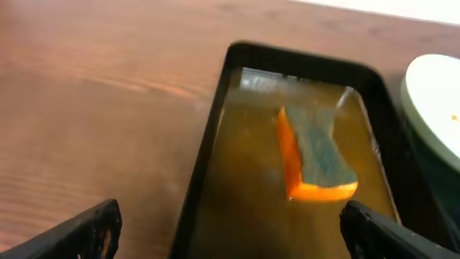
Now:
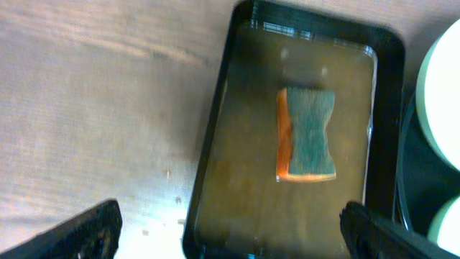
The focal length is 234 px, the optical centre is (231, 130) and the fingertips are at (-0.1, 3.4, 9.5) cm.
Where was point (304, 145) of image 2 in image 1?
[313, 153]
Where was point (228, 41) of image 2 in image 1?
[223, 75]
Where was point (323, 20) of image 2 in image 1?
[305, 62]
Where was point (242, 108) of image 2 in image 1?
[240, 130]
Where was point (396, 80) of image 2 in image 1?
[382, 102]
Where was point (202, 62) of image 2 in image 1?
[199, 98]
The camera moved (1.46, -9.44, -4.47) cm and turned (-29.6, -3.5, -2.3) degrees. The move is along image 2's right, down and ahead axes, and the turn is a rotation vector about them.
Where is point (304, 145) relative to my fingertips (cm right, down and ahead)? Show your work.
In image 1: (313, 153)
Lens distortion: small
Without the rotation = (313, 153) rotated by (29.6, 3.5, 2.3) degrees = (339, 29)
Shift in y = 29 − 145 = -116 px
Pixels from centre = 29 − 130 = -101 px
Depth = (focal length × move down − pixels from centre × move ahead) / shift = (234 × (-9.44) − (-101) × (-4.47)) / (-116) = (-2208.96 − 451.47) / (-116) = -2660.43 / (-116) = 22.9 cm
Right of the camera = (x − centre x) × depth / focal length = (304 − 231) × 22.9 / 234 = 7.1 cm
Down from the camera = (y − centre y) × depth / focal length = (145 − 130) × 22.9 / 234 = 1.5 cm
From the fingertips = (right, down, depth) − fingertips = (7.1, 1.5, 22.9) − (-0.1, 3.4, 9.5) = (7.2, -1.9, 13.4) cm
Between the fingers? no
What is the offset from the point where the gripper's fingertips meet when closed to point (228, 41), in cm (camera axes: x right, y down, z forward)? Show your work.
In image 1: (223, 75)
Lens distortion: small
Without the rotation = (223, 75) rotated by (29.6, 3.5, 2.3) degrees = (243, -87)
Shift in y = -87 − 41 = -128 px
Pixels from centre = -87 − 130 = -217 px
Depth = (focal length × move down − pixels from centre × move ahead) / shift = (234 × (-9.44) − (-217) × (-4.47)) / (-128) = (-2208.96 − 969.99) / (-128) = -3178.95 / (-128) = 24.8 cm
Right of the camera = (x − centre x) × depth / focal length = (228 − 231) × 24.8 / 234 = -0.3 cm
Down from the camera = (y − centre y) × depth / focal length = (41 − 130) × 24.8 / 234 = -9.4 cm
From the fingertips = (right, down, depth) − fingertips = (-0.3, -9.4, 24.8) − (-0.1, 3.4, 9.5) = (-0.2, -12.8, 15.3) cm
Between the fingers? no
